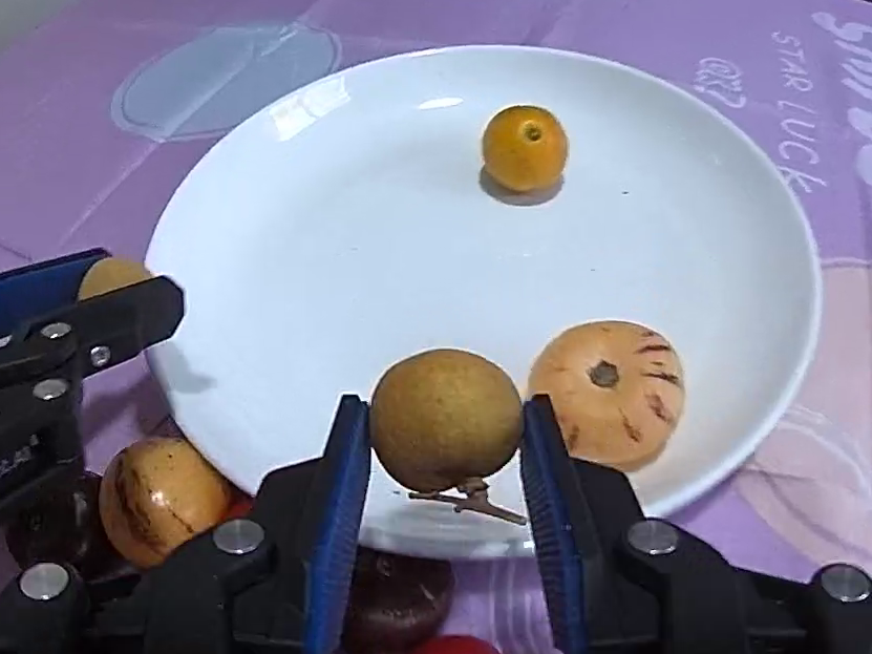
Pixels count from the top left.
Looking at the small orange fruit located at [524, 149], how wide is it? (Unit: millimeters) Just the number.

37

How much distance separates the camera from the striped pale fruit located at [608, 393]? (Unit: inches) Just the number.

7.0

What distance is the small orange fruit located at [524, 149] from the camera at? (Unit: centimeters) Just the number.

27.0

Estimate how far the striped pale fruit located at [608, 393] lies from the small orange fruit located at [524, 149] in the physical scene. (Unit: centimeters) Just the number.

12.6

